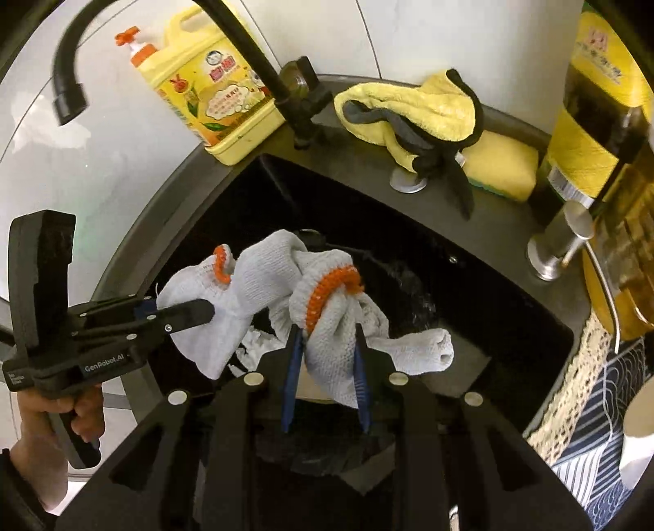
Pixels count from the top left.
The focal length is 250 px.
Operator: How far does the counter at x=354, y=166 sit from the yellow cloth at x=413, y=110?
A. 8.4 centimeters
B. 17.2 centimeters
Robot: A.
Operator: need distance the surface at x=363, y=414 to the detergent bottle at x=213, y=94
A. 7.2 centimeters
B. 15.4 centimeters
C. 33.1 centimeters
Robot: C.
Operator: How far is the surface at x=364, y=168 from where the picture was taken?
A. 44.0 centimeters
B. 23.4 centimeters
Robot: B.
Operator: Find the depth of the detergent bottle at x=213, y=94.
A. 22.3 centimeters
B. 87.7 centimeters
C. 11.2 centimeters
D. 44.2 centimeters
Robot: A.
